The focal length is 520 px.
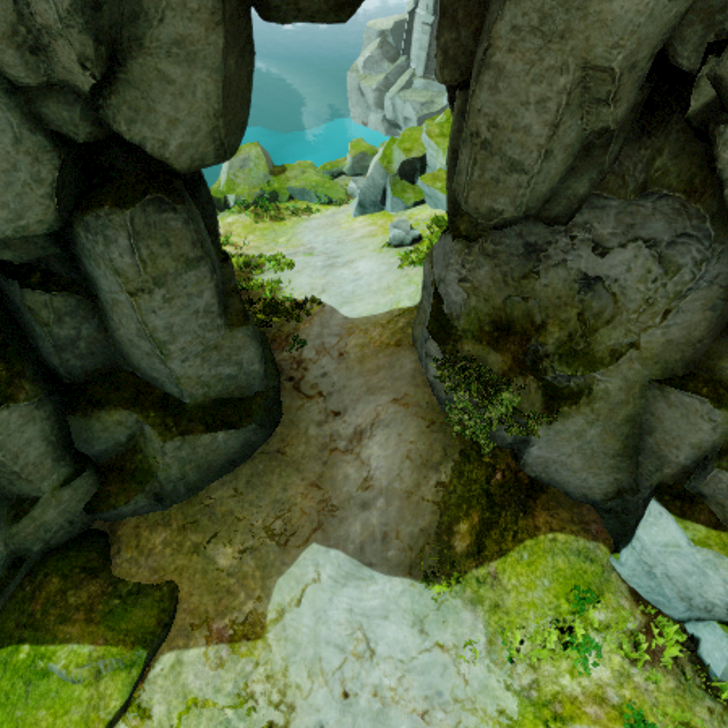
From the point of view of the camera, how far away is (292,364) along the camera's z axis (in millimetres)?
14798

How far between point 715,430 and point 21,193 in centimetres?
1179

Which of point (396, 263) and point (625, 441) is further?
point (396, 263)

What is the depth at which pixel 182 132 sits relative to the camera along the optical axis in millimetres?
8050

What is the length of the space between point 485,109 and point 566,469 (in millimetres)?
6760

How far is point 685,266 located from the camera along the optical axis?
27.2 ft

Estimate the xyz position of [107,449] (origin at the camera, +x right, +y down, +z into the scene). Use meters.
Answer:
(-5.94, 1.94, 11.97)

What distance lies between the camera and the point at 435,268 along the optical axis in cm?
1079

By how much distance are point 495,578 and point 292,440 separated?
224 inches

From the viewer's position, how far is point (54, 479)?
36.3ft

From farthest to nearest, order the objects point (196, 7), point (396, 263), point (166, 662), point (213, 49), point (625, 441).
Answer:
point (396, 263)
point (166, 662)
point (625, 441)
point (213, 49)
point (196, 7)

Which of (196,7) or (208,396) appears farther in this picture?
(208,396)

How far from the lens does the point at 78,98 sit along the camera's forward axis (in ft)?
23.4

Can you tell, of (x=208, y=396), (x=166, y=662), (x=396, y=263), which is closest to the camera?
(x=166, y=662)

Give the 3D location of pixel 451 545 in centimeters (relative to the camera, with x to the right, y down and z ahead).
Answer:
(182, 378, 1136)

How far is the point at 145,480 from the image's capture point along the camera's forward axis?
1184 cm

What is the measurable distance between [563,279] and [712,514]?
183 inches

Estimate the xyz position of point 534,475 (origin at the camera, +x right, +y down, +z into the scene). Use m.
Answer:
(3.38, 2.19, 10.71)

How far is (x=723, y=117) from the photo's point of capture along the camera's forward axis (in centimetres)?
661

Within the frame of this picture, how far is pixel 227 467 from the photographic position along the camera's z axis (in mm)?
12919

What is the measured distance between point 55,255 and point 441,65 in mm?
8021

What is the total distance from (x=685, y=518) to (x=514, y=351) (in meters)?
3.91

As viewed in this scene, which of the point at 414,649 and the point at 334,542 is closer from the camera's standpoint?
the point at 414,649
